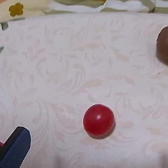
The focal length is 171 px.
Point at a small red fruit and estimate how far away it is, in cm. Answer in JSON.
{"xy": [99, 121], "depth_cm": 16.3}
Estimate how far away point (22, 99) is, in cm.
20.5
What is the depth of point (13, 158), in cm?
8.2
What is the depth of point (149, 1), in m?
0.56
